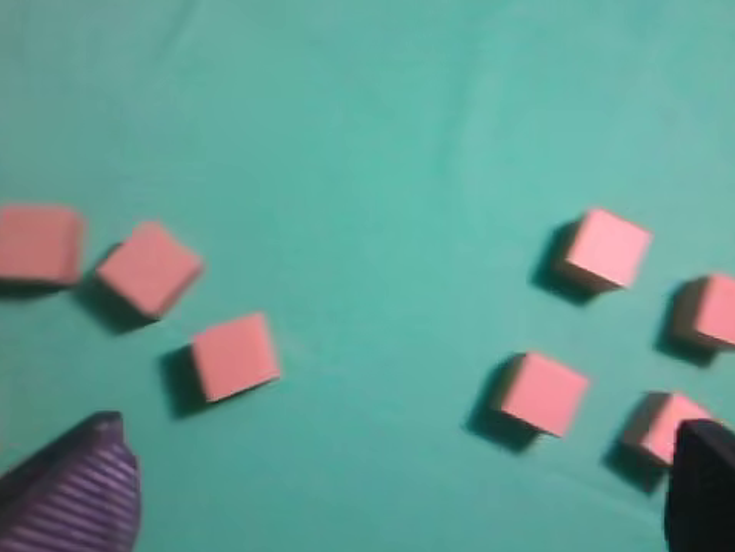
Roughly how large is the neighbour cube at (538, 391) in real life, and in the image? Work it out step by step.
Physical span ≈ 3.2 cm
Edges: (510, 377), (575, 409)
Span in pixels = √((575 - 510)² + (409 - 377)²) = 72 px
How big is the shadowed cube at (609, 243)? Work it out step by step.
Physical span ≈ 3.9 cm
Edges: (587, 288), (622, 218)
Span in pixels = √((622 - 587)² + (288 - 218)²) = 78 px
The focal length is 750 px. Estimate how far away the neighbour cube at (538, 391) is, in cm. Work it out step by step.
Distance = focal length × physical span / span in pixels = 750 × 3.2 / 72 = 33.3 cm
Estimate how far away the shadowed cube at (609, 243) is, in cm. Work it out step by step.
Distance = focal length × physical span / span in pixels = 750 × 3.9 / 78 = 37.5 cm
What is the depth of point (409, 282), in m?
0.368
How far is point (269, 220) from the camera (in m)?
0.365
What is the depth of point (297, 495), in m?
0.347
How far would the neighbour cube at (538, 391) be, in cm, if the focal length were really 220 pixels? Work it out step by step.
Distance = focal length × physical span / span in pixels = 220 × 3.2 / 72 = 9.8 cm
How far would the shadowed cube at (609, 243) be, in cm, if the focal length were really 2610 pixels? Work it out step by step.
Distance = focal length × physical span / span in pixels = 2610 × 3.9 / 78 = 130.5 cm
